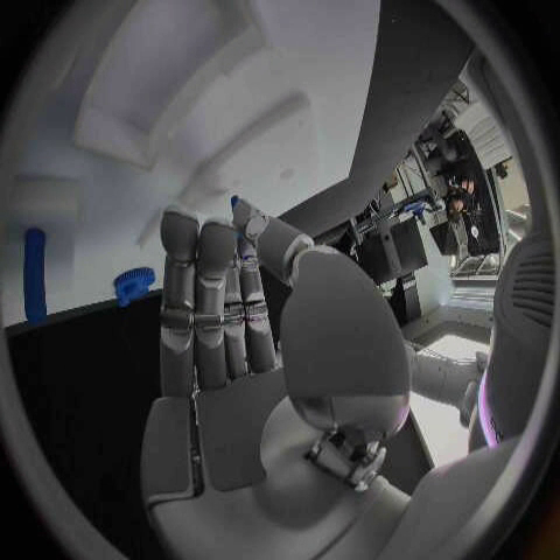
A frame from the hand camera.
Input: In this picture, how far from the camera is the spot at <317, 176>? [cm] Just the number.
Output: 17.7
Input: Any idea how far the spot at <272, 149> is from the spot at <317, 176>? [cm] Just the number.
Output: 9.1
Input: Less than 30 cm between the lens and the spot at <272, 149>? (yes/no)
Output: yes
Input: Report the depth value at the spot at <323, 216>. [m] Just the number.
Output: 0.388
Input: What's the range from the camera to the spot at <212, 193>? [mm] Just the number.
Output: 124
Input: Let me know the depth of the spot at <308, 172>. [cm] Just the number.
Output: 15.9
